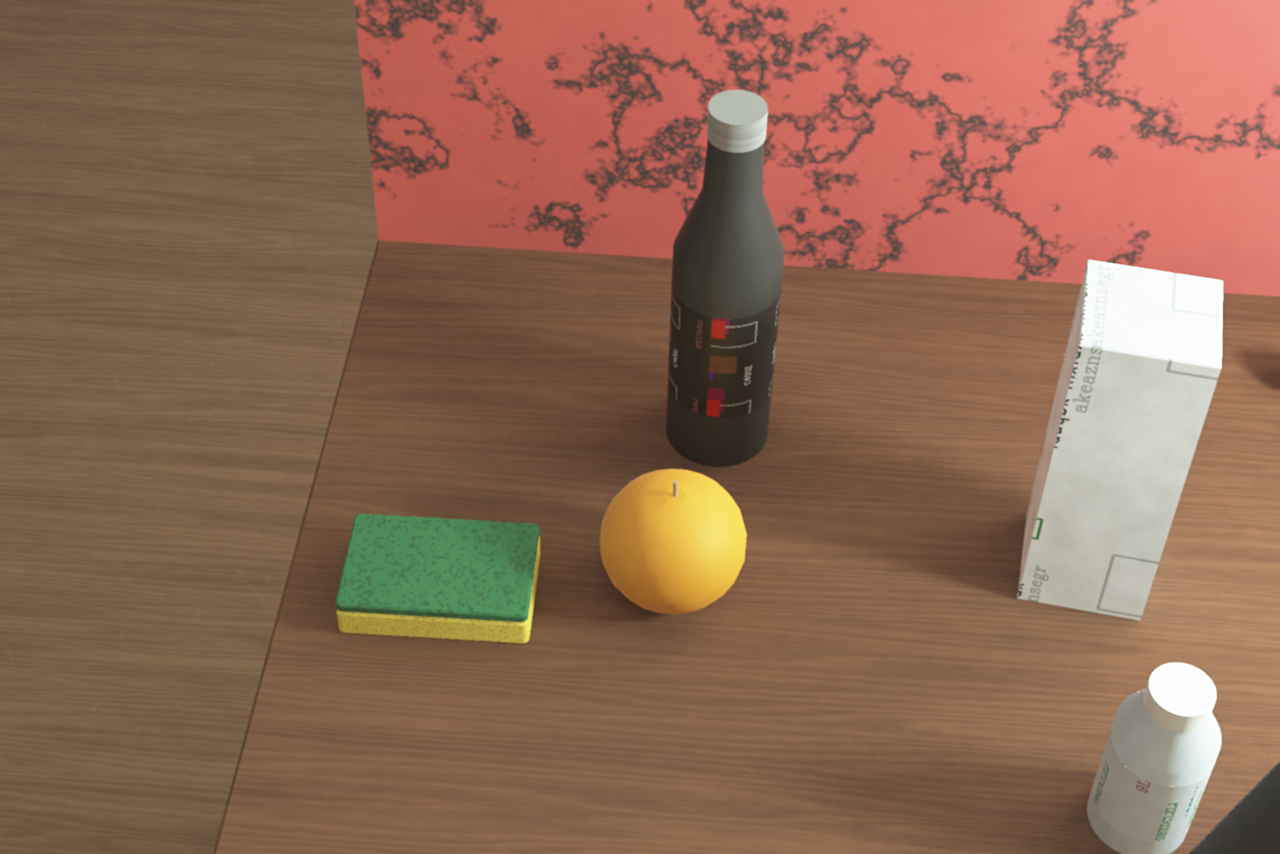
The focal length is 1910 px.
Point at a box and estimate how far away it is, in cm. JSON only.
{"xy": [1120, 437], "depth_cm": 94.1}
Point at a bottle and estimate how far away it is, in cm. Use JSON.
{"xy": [725, 296], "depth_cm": 101.3}
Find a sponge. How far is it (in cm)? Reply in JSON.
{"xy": [439, 578], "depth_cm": 101.1}
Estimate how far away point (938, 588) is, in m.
1.044
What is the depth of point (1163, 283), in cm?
93.8
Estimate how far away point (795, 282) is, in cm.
122.1
